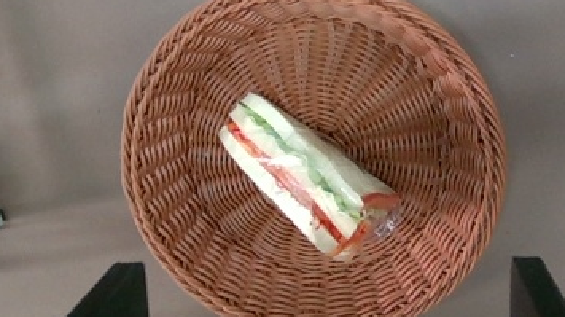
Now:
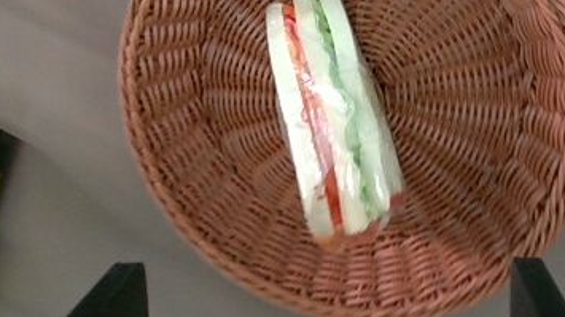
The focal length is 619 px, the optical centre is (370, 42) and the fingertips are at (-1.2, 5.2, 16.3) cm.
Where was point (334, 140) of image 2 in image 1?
[305, 186]
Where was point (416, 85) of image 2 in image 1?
[351, 118]
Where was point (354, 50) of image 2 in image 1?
[287, 122]
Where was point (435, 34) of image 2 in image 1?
[338, 76]
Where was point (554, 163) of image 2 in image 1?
[468, 105]
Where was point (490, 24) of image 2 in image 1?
[369, 45]
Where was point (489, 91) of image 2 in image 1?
[400, 89]
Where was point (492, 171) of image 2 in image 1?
[444, 141]
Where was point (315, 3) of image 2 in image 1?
[246, 110]
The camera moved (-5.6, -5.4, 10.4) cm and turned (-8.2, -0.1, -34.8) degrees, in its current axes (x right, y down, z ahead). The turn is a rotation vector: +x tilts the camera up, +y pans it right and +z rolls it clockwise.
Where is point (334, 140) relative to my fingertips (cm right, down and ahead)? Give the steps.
Same point in image 1: (305, 186)
Lens distortion: small
With the camera's turn undone = (305, 186) rotated by (8.2, 0.1, 34.8) degrees = (264, 39)
Shift in y = 39 - 140 = -101 px
Pixels from centre = 39 - 42 = -3 px
Depth = (focal length * move down - pixels from centre * move ahead) / shift = (619 * (-5.4) - (-3) * 10.4) / (-101) = (-3342.6 - (-31.2)) / (-101) = -3311.4 / (-101) = 32.8 cm
Right of the camera = (x - centre x) * depth / focal length = (334 - 370) * 32.8 / 619 = -1.9 cm
Down from the camera = (y - centre y) * depth / focal length = (140 - 42) * 32.8 / 619 = 5.2 cm
Offset = (right, down, depth) - fingertips = (-1.9, 5.2, 32.8) - (-1.2, 5.2, 16.3) = (-0.7, 0.0, 16.5) cm
Would the fingertips close on that exact spot? no
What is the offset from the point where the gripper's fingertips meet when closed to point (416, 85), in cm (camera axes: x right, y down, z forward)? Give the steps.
Same point in image 1: (351, 118)
Lens distortion: small
With the camera's turn undone = (351, 118) rotated by (8.2, 0.1, 34.8) degrees = (338, 10)
Shift in x = 338 - 416 = -78 px
Pixels from centre = 338 - 370 = -32 px
Depth = (focal length * move right - pixels from centre * move ahead) / shift = (619 * (-5.6) - (-32) * 10.4) / (-78) = (-3466.4 - (-332.8)) / (-78) = -3133.6 / (-78) = 40.2 cm
Right of the camera = (x - centre x) * depth / focal length = (416 - 370) * 40.2 / 619 = 3.0 cm
Down from the camera = (y - centre y) * depth / focal length = (85 - 42) * 40.2 / 619 = 2.8 cm
Offset = (right, down, depth) - fingertips = (3.0, 2.8, 40.2) - (-1.2, 5.2, 16.3) = (4.2, -2.4, 23.9) cm
Would the fingertips close on that exact spot? no
